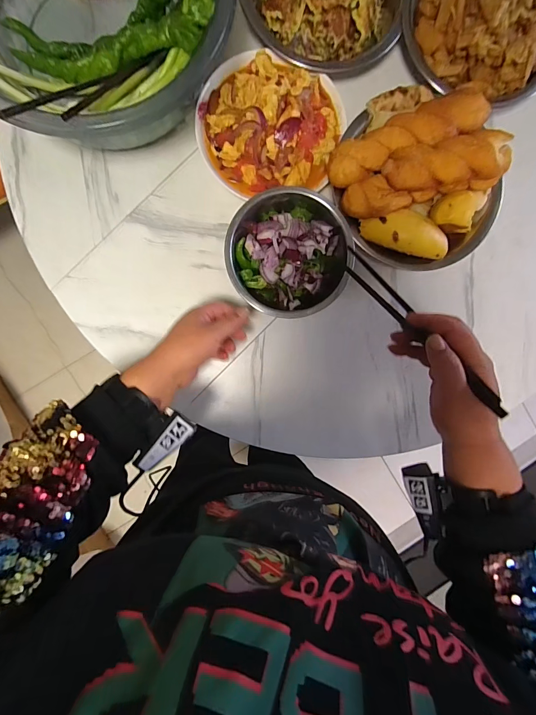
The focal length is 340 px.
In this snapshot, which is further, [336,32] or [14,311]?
[14,311]

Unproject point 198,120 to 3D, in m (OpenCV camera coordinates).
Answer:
(-0.093, -0.317, 0.451)

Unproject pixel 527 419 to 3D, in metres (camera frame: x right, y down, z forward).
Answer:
(1.070, 0.256, 1.390)

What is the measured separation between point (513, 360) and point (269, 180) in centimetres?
46.0

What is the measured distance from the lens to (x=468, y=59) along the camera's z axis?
0.466 meters

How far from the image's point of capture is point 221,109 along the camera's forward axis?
451 mm

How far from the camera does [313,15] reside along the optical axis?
444mm

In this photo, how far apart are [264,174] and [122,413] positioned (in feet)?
1.166

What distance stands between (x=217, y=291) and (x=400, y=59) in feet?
1.431

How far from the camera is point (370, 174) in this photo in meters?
0.435

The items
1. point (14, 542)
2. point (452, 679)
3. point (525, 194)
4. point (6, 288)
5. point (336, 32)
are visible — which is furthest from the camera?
point (6, 288)

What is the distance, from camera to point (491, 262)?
51.6 cm

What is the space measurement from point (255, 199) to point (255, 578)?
40.2 cm

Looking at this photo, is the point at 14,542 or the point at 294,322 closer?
the point at 14,542

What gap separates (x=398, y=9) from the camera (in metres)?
0.464

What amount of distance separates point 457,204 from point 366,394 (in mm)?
281

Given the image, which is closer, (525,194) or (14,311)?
(525,194)

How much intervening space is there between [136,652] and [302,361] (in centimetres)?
39.5

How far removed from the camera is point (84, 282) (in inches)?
19.02

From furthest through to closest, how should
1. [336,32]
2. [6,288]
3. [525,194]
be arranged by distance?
[6,288], [525,194], [336,32]

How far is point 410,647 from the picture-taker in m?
0.196

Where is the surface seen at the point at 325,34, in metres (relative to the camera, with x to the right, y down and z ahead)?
(0.078, -0.436, 0.455)

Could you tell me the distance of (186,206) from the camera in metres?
0.487
